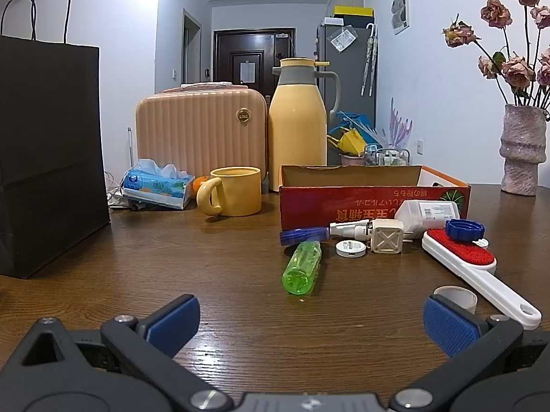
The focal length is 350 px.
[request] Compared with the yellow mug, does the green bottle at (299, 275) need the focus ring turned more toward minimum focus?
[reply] yes
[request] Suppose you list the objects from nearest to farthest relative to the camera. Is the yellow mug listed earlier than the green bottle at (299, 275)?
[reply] no
